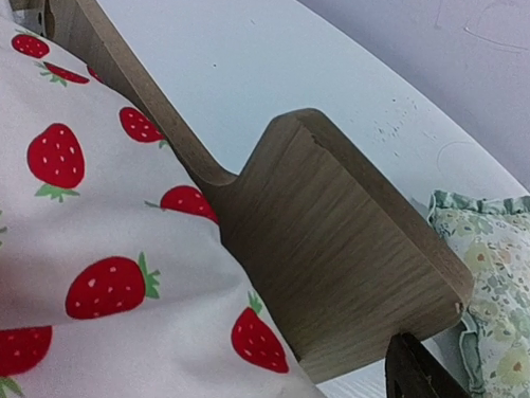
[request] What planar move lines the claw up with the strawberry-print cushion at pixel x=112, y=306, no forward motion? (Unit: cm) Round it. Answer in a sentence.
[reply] Aligning the claw with the strawberry-print cushion at pixel x=112, y=306 in the gripper frame takes 3 centimeters to the left and 4 centimeters up.
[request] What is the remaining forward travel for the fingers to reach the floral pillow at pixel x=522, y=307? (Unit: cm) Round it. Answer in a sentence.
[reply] The gripper's remaining advance to be level with the floral pillow at pixel x=522, y=307 is 10 centimeters.
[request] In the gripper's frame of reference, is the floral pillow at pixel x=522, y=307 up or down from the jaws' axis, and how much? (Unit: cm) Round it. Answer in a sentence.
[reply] For the arm to point straight at the floral pillow at pixel x=522, y=307, its up/down shift in the gripper's own frame is 10 centimeters down.
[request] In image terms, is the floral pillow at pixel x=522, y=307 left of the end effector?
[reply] No
